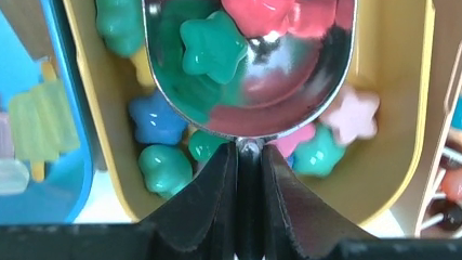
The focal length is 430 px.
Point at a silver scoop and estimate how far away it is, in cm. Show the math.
Pixel: (289, 77)
Opposite edges: (159, 89), (347, 70)
Apparent size = √((347 - 159)² + (89 - 70)²) = 189 px
Physical size ≈ 5.6 cm
Depth = focal length · physical size / apparent size = 430 · 5.6 / 189 = 12.7 cm
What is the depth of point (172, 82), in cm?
12.9
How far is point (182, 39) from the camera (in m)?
0.134
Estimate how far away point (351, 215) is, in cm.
16.5
